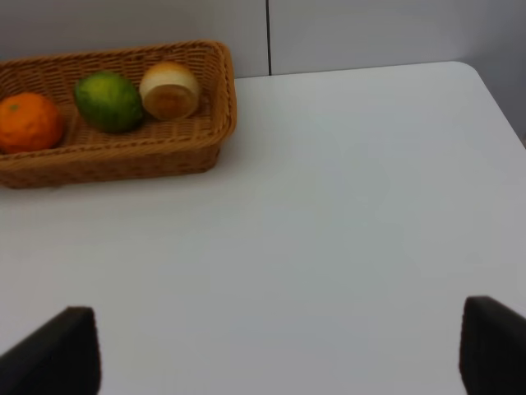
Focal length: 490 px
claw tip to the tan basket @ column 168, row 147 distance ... 388mm
